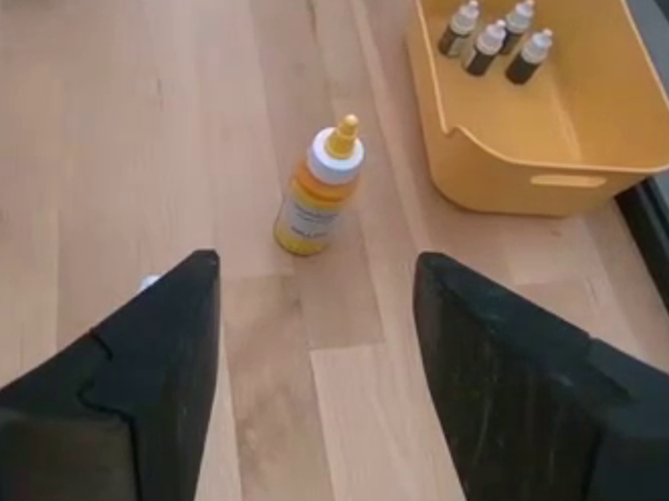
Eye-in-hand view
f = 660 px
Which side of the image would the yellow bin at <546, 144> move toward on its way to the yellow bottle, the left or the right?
Left
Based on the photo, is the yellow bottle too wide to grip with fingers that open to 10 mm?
Yep
